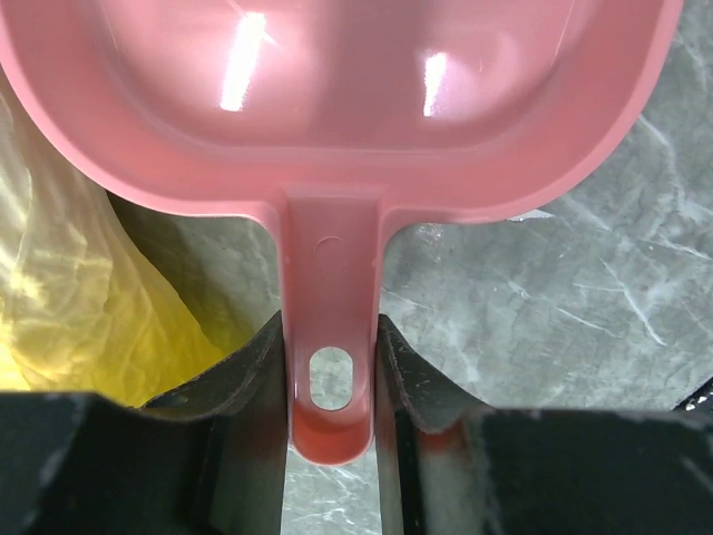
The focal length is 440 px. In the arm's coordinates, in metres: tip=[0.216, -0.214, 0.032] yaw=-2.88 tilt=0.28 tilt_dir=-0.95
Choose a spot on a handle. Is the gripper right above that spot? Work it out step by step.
Handle: pixel (330, 247)
Where the gripper would land: (346, 278)
Gap right in the picture ≈ 0.001 m
Gap up in the picture ≈ 0.042 m
Picture right, in the arm's axes = (cos(yaw), sin(yaw)) = (cos(-2.88), sin(-2.88)) = (-0.966, -0.259)
Picture up, in the arm's axes = (-sin(yaw), cos(yaw)) = (0.259, -0.966)
Move = gap right · picture right + gap up · picture up = 0.001 · (-0.966, -0.259) + 0.042 · (0.259, -0.966) = (0.010, -0.041) m
Target = tip + move = (0.216, -0.214) + (0.010, -0.041) = (0.226, -0.255) m
Length of the move = √(0.010² + (-0.041)²) = 0.042 m
Lined up (within 0.02 m)? 0.042 ≥ 0.02, so no
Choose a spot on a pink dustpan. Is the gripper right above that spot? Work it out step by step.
Pink dustpan: pixel (338, 123)
Where the gripper would land: (346, 278)
Gap right in the picture ≈ -0.001 m
Gap up in the picture ≈ 0.063 m
Picture right, in the arm's axes = (cos(yaw), sin(yaw)) = (cos(-2.88), sin(-2.88)) = (-0.966, -0.259)
Picture up, in the arm's axes = (-sin(yaw), cos(yaw)) = (0.259, -0.966)
Move = gap right · picture right + gap up · picture up = -0.001 · (-0.966, -0.259) + 0.063 · (0.259, -0.966) = (0.017, -0.061) m
Target = tip + move = (0.216, -0.214) + (0.017, -0.061) = (0.233, -0.275) m
Length of the move = √(0.017² + (-0.061)²) = 0.063 m
Lined up (within 0.02 m)? 0.063 ≥ 0.02, so no
